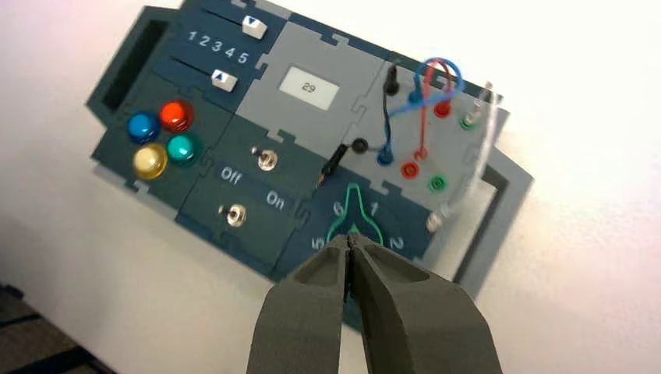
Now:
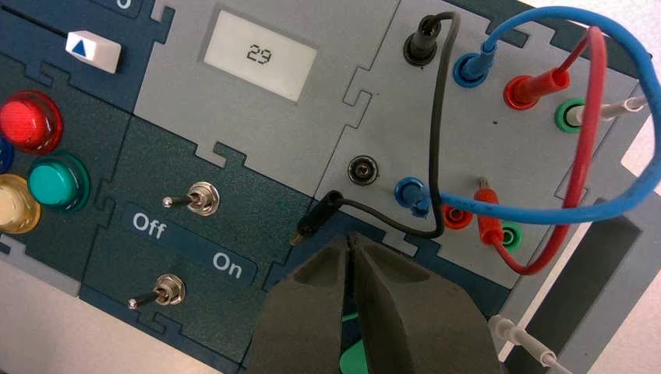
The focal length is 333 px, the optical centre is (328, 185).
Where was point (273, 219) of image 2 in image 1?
[307, 172]
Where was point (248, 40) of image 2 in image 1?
[304, 80]
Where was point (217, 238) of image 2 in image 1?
[271, 183]
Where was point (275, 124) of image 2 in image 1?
[313, 121]
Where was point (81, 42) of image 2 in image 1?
[220, 74]
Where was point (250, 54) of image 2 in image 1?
[304, 87]
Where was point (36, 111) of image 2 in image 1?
[182, 108]
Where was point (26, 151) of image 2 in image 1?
[169, 130]
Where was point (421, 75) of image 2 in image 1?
[392, 100]
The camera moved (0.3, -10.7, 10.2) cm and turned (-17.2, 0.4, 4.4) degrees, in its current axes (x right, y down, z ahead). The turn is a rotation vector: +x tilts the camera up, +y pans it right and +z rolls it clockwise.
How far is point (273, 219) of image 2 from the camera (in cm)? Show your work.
Match in image 1: (307, 172)
Lens distortion: small
With the camera's turn undone = (307, 172) rotated by (17.2, -0.4, -4.4) degrees = (298, 69)
Shift in y = 69 - 219 = -150 px
Pixels from centre = 69 - 185 = -116 px
Depth = (focal length * move down - pixels from centre * move ahead) / shift = (333 * (-10.7) - (-116) * 10.2) / (-150) = (-3563.1 - (-1183.2)) / (-150) = -2379.9 / (-150) = 15.9 cm
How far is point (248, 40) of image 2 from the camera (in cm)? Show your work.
Match in image 1: (304, 80)
Lens distortion: small
With the camera's turn undone = (304, 80) rotated by (17.2, -0.4, -4.4) degrees = (284, -43)
Shift in y = -43 - 40 = -83 px
Pixels from centre = -43 - 185 = -228 px
Depth = (focal length * move down - pixels from centre * move ahead) / shift = (333 * (-10.7) - (-228) * 10.2) / (-83) = (-3563.1 - (-2325.6)) / (-83) = -1237.5 / (-83) = 14.9 cm
